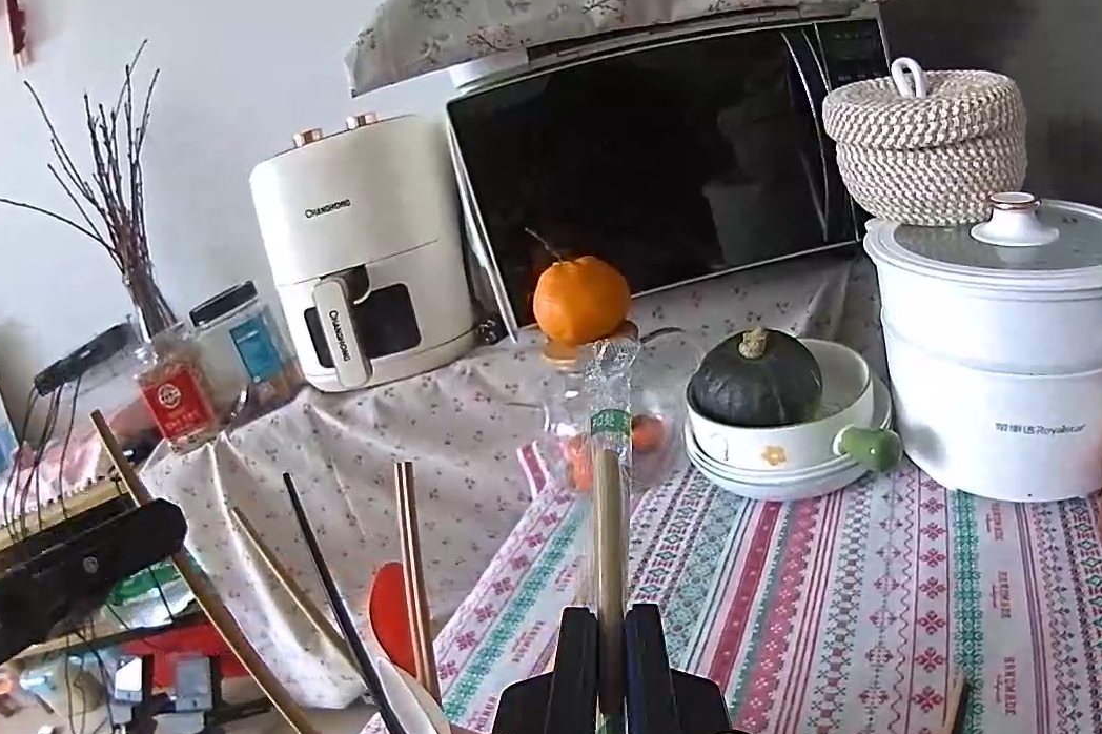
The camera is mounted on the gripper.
Horizontally in the photo, is the path from the green squash to the white pot located at [1009, 315] to the right or to the left?
right
Is the measured width of the green squash above 70 mm? (Y/N)
Y
